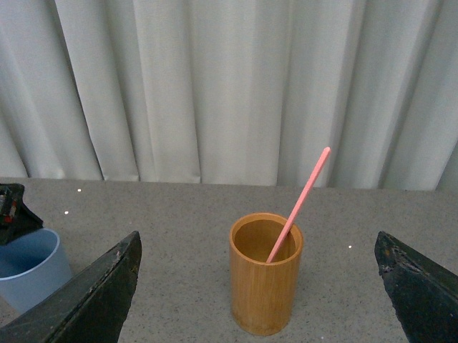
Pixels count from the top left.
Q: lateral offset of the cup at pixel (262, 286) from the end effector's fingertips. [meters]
Right: 0.027 m.
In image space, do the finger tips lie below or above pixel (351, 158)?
Below.
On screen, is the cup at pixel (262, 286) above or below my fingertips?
Below.
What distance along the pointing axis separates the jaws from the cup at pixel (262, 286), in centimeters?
12.4 cm.
